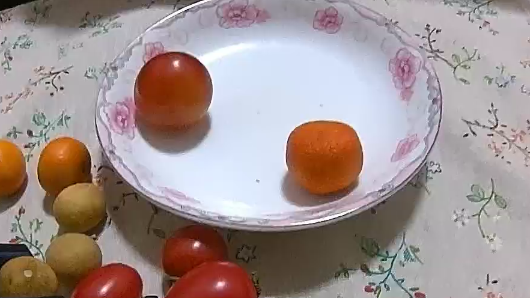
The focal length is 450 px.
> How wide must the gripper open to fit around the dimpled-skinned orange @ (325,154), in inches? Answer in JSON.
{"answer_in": 1.4}
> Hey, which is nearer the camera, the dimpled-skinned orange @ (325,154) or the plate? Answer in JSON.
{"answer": "dimpled-skinned orange"}
